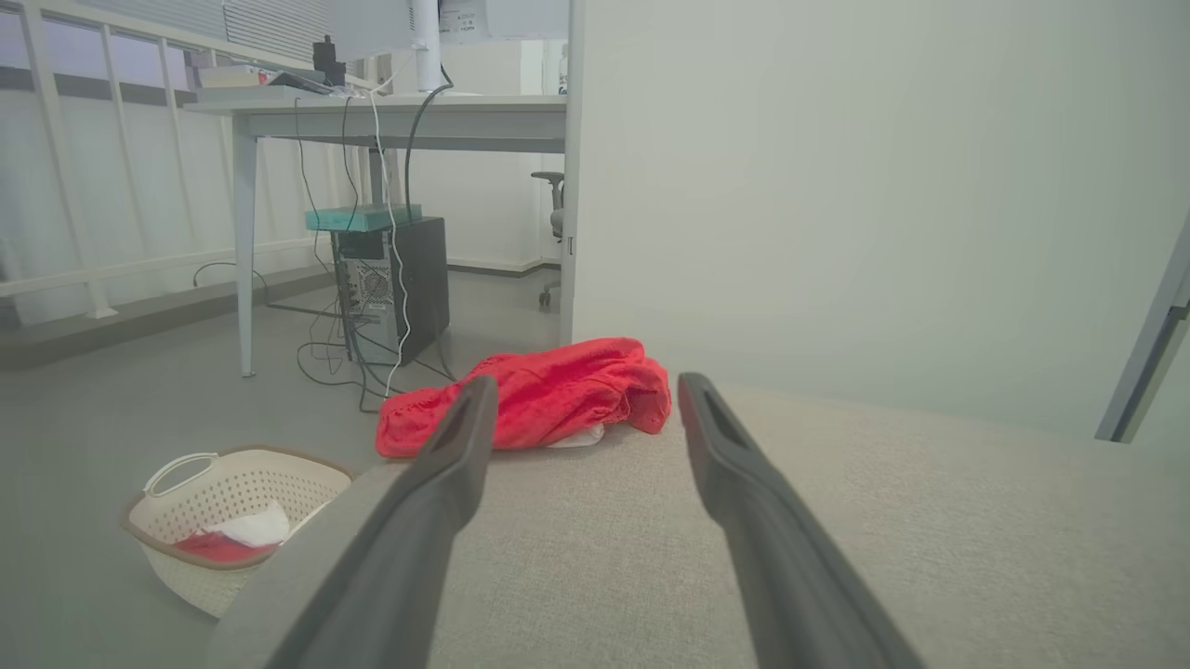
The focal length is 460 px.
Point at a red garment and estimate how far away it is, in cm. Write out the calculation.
Pixel: (576, 386)
Edge pixels: (380, 415), (667, 381)
Size in pixels = √((667 - 380)² + (415 - 381)²) = 289 px
Real size ≈ 26.8 cm
Depth = focal length × real size / size in pixels = 460 × 26.8 / 289 = 42.7 cm
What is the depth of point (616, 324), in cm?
91.4
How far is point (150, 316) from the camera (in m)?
1.565
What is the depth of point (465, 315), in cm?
223.6
